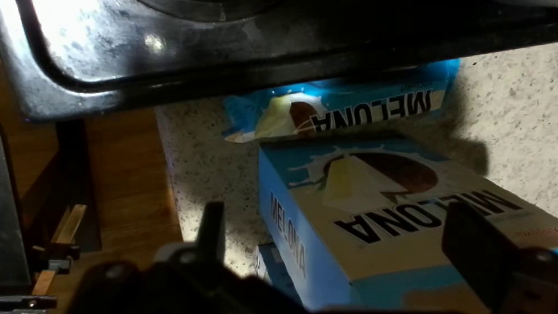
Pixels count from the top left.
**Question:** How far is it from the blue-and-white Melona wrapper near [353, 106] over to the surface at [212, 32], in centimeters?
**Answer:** 13 centimeters

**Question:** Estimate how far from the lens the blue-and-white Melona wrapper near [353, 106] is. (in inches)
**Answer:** 14 inches

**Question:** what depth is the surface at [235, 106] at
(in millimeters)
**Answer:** 321 millimeters

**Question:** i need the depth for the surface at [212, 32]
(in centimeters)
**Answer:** 28 centimeters

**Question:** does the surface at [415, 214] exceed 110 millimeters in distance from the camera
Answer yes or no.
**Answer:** yes

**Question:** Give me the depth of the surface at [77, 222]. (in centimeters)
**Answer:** 61 centimeters

